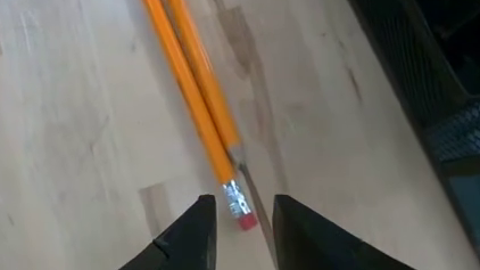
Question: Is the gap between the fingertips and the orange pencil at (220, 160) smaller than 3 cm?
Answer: No

